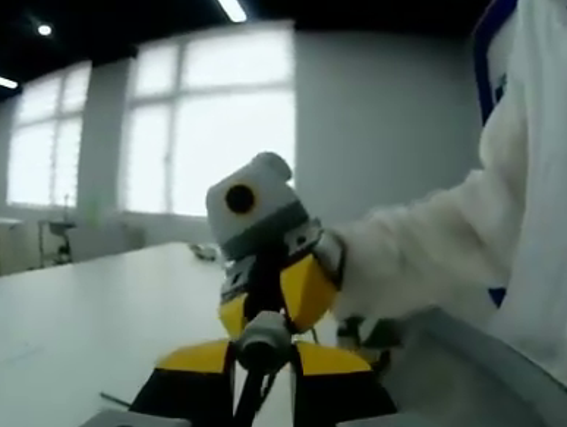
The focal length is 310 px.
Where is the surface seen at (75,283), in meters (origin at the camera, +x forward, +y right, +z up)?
(0.913, -0.739, -0.262)

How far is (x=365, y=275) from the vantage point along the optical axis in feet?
1.055

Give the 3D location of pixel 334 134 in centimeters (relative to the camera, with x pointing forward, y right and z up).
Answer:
(235.4, 40.6, 61.5)

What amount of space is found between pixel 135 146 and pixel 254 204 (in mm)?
2835

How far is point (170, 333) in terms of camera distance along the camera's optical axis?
66.8cm

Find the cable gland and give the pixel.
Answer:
(265,341)

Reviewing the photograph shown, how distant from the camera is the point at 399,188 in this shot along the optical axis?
2286mm

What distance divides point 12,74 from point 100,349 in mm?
4418

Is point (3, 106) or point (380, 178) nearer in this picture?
point (380, 178)

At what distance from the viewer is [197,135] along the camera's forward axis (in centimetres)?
255.5

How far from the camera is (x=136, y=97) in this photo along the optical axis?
8.614 ft

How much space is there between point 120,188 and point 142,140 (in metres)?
0.507

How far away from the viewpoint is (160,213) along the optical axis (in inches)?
103.32

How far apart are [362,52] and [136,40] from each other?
2198 mm

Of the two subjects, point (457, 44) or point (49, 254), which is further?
point (49, 254)

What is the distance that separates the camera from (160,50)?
2.574 metres

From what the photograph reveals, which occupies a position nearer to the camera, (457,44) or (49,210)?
(457,44)

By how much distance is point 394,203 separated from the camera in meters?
2.296
